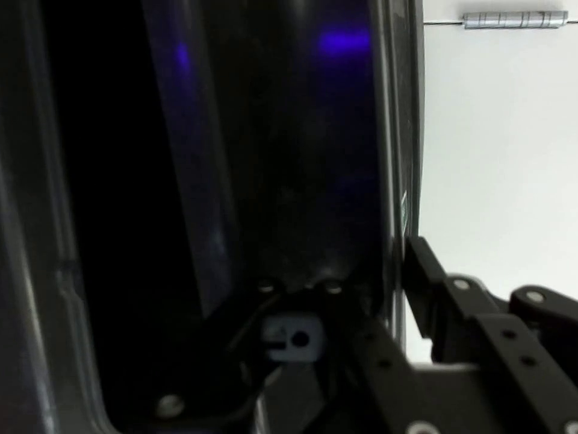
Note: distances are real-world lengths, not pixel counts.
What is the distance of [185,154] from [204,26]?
1.69 inches

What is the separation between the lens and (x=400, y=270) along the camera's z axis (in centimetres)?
16.5

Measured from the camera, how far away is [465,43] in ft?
1.925

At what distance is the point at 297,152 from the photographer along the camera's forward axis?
166 millimetres

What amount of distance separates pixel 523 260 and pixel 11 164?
0.651 meters

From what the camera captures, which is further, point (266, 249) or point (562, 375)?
point (266, 249)

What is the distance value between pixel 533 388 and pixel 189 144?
0.407ft

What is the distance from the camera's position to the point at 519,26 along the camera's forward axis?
21.66 inches

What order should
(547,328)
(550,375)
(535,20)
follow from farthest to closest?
(535,20) → (547,328) → (550,375)

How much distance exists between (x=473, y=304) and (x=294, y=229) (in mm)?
74

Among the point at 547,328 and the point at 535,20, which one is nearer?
the point at 547,328

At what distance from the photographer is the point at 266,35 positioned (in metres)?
0.158

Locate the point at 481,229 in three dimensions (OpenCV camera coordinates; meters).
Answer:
(0.284, 0.019, 0.637)

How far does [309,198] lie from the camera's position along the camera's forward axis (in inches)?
6.63

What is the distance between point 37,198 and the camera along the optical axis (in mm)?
156

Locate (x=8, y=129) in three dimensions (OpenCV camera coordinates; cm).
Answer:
(-9.0, -2.8, 14.8)

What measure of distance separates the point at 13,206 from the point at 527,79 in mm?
603

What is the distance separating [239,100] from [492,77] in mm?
536

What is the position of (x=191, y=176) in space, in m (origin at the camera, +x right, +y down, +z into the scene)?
(-0.034, -0.014, 0.158)

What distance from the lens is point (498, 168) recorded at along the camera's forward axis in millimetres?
609

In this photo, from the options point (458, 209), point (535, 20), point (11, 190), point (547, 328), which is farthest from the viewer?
point (458, 209)

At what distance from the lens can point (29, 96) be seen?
5.88 inches
